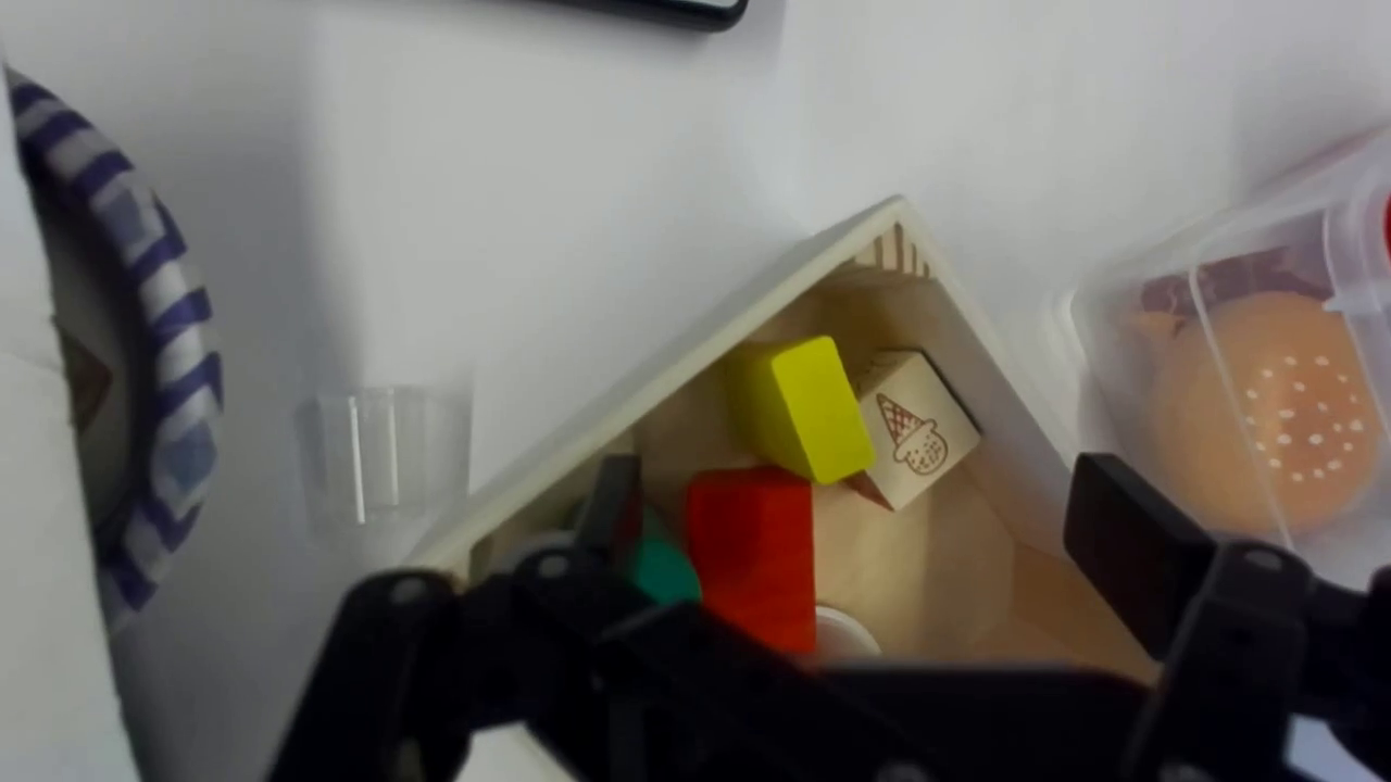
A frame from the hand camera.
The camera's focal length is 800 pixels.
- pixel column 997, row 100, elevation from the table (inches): 0
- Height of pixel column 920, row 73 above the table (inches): 0
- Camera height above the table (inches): 9
